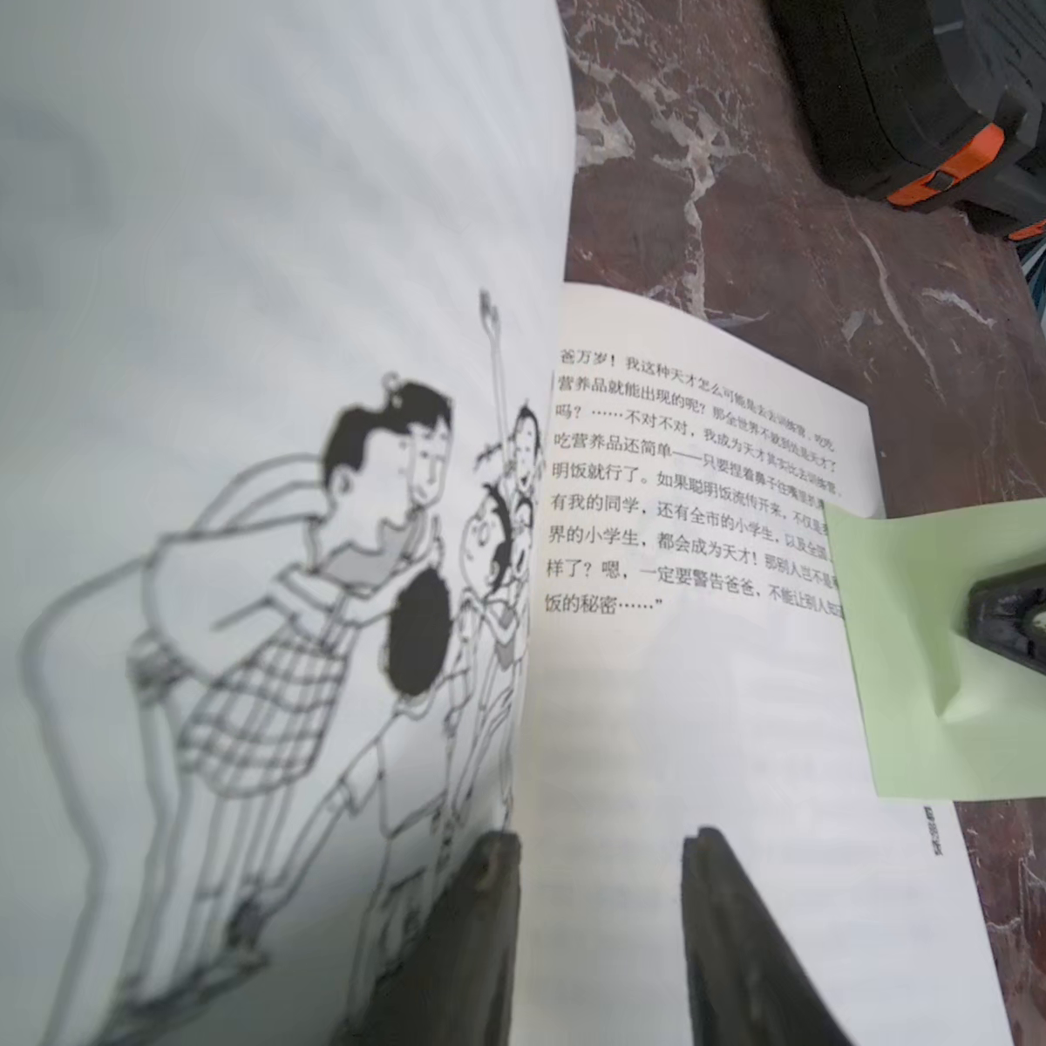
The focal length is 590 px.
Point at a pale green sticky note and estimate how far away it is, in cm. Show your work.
Location: (974, 728)
Edges: (950, 512), (985, 798)
Apparent span = √((985 - 950)² + (798 - 512)²) = 288 px
True span ≈ 7.8 cm
Depth = focal length · true span / apparent span = 590 · 7.8 / 288 = 16.0 cm
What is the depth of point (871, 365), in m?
0.31
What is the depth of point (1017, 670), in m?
0.17
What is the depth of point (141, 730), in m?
0.05
